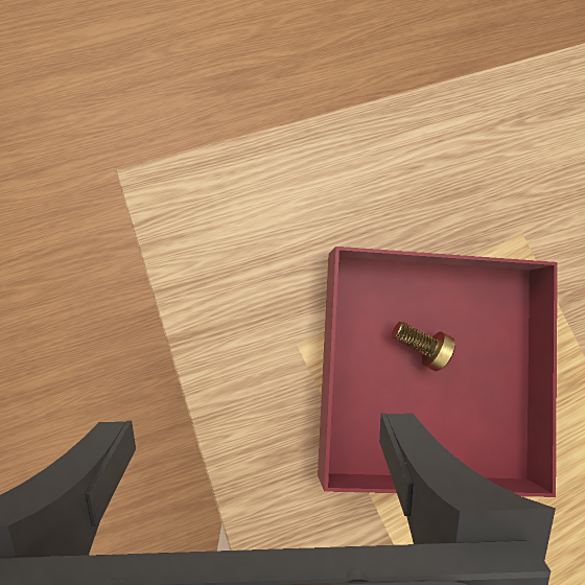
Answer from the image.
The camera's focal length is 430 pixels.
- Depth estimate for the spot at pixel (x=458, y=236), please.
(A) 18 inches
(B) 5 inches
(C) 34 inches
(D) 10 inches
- A
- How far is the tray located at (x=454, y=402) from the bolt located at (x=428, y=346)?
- 3 inches
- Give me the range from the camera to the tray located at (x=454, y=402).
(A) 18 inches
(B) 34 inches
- A
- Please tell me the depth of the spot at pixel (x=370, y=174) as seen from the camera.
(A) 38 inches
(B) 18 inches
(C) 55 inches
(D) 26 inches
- B
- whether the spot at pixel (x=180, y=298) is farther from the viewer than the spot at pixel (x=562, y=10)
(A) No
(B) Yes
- A
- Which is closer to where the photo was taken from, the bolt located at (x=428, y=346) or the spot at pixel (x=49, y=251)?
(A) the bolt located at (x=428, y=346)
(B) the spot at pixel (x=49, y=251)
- A
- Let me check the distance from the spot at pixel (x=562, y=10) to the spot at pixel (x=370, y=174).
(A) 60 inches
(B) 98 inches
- A
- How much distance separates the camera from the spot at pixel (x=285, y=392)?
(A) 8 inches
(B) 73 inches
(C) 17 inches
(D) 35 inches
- C
